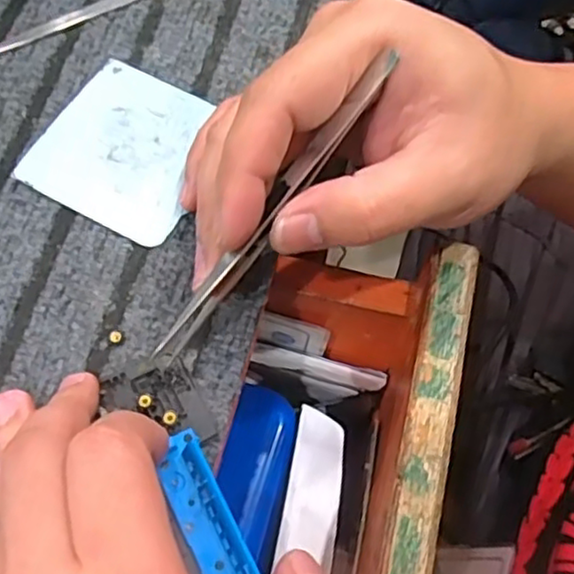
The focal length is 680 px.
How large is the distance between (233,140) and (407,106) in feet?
0.196

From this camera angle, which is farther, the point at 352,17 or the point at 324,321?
the point at 324,321

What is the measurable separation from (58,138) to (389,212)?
16.2 centimetres

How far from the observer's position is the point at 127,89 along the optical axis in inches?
12.33

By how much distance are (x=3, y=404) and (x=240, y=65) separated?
0.624 feet

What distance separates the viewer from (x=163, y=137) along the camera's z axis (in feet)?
0.993

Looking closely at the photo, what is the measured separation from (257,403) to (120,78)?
0.164 m

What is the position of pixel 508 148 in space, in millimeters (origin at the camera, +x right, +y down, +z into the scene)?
(77, -48, 246)

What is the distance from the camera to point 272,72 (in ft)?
0.713

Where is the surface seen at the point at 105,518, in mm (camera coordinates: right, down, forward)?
(-46, 59, 169)

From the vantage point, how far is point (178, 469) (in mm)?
238

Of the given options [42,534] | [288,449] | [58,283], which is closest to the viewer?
[42,534]

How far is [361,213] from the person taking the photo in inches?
8.72

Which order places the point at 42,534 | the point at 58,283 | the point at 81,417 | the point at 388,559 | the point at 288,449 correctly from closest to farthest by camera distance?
the point at 42,534 → the point at 81,417 → the point at 388,559 → the point at 58,283 → the point at 288,449

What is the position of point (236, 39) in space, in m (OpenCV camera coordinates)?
(-0.025, -0.120, 0.334)

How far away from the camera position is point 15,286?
271 mm

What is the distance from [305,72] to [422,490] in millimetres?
149

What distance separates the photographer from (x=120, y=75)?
31.7cm

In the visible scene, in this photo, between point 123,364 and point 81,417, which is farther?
point 123,364

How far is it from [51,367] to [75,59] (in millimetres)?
158

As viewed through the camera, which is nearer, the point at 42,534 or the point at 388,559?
the point at 42,534

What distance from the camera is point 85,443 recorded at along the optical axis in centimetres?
18.2

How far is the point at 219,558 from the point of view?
22.6cm
